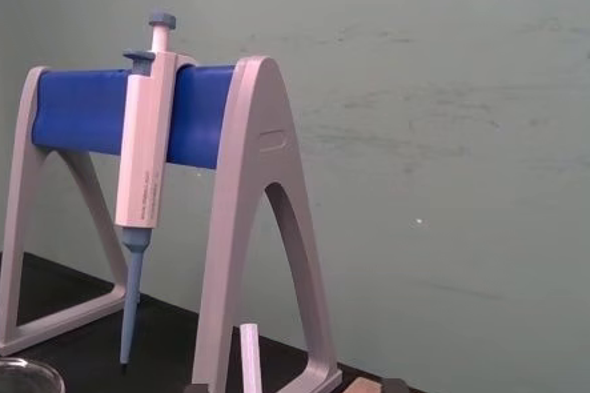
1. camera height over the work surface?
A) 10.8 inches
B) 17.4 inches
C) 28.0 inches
A
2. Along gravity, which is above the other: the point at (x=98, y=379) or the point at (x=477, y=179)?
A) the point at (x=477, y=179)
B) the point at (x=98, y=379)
A
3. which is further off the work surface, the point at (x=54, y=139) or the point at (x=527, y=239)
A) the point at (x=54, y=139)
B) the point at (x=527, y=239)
A
